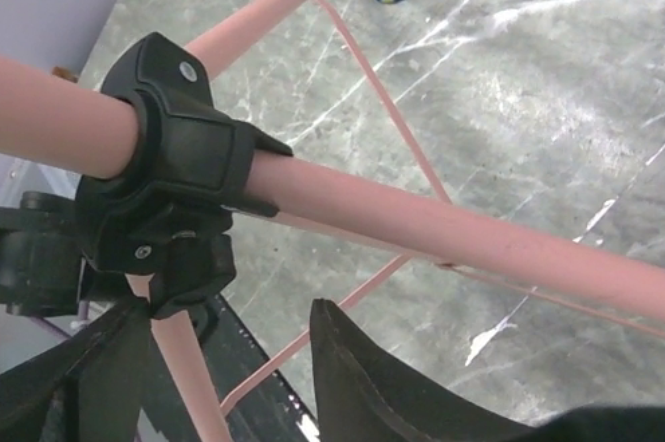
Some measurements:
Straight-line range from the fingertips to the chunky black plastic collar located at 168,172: 0.041 metres.
